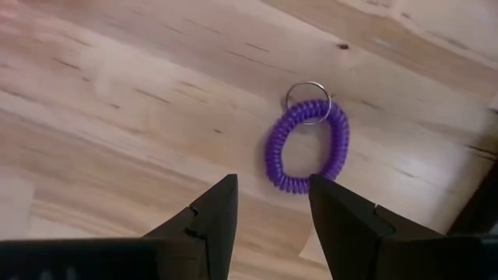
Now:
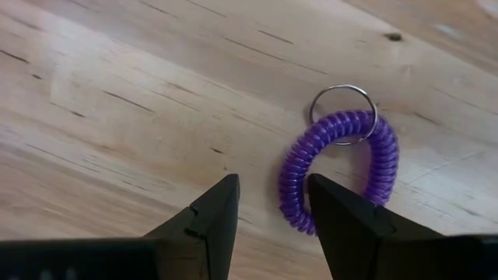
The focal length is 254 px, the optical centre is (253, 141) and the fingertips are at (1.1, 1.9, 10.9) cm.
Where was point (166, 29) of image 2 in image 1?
[179, 43]
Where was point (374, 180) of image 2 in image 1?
[334, 151]
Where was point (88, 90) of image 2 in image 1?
[123, 88]
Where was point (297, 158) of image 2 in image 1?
[276, 134]
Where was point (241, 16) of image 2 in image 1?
[232, 34]
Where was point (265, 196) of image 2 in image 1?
[253, 165]
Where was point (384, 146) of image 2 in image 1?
[338, 124]
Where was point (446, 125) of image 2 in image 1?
[385, 109]
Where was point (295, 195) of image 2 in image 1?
[276, 162]
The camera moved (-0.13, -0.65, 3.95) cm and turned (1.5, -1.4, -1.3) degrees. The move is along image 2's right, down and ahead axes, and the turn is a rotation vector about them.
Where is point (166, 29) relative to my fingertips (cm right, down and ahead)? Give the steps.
In image 1: (179, 43)
Lens distortion: small, but the point shifts too little to triangulate reliably
Estimated depth ≈ 9.2 cm
Right of the camera = (x - centre x) × depth / focal length = (166 - 253) × 9.2 / 254 = -3.2 cm
Down from the camera = (y - centre y) × depth / focal length = (29 - 141) × 9.2 / 254 = -4.1 cm
Offset = (right, down, depth) - fingertips = (-3.2, -4.1, 9.2) - (1.1, 1.9, 10.9) = (-4.3, -6.0, -1.7) cm
Between the fingers? no
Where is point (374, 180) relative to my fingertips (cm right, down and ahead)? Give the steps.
In image 1: (334, 151)
Lens distortion: small
Corrected for the turn = (334, 151) rotated by (-1.5, 1.4, 1.3) degrees = (341, 160)
Shift in x = 341 - 374 = -33 px
Pixels from centre = 341 - 253 = 88 px
Depth = (focal length × move right - pixels from centre × move ahead) / shift = (254 × (-0.13) - 88 × 3.95) / (-33) = (-33.02 - 347.6) / (-33) = -380.62 / (-33) = 11.5 cm
Right of the camera = (x - centre x) × depth / focal length = (374 - 253) × 11.5 / 254 = 5.5 cm
Down from the camera = (y - centre y) × depth / focal length = (180 - 141) × 11.5 / 254 = 1.8 cm
Offset = (right, down, depth) - fingertips = (5.5, 1.8, 11.5) - (1.1, 1.9, 10.9) = (4.4, -0.1, 0.6) cm
Between the fingers? maybe
